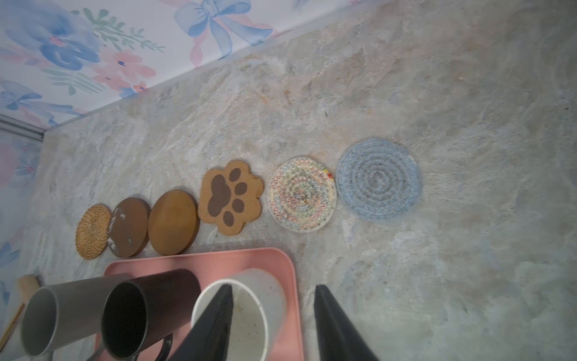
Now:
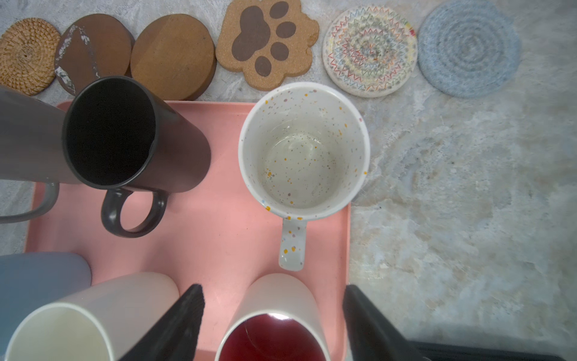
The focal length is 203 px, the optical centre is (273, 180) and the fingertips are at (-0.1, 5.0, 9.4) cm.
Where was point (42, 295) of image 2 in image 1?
out of view
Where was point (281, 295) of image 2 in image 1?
out of view
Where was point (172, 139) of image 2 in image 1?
[166, 302]
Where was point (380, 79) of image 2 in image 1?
[311, 217]
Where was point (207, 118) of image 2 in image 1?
[195, 264]
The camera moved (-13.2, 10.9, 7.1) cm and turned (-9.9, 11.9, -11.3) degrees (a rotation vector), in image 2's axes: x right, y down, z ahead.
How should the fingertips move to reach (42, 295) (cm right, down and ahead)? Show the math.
In image 1: out of view, so can't triangulate
Depth by eye ≈ 18.6 cm
Right of the camera ≈ -21.2 cm
Down from the camera ≈ 10.0 cm
Offset = (right, down, depth) - fingertips = (-21.2, 10.0, 18.6) - (-0.1, 5.0, 9.4) = (-21.1, 5.0, 9.2) cm
Between the fingers? no
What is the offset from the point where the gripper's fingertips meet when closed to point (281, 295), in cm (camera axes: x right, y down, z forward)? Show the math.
In image 1: out of view, so can't triangulate
Depth by eye ≈ 16.6 cm
Right of the camera ≈ 0.7 cm
Down from the camera ≈ 8.8 cm
Offset = (right, down, depth) - fingertips = (0.7, 8.8, 16.6) - (-0.1, 5.0, 9.4) = (0.8, 3.8, 7.2) cm
Between the fingers? no
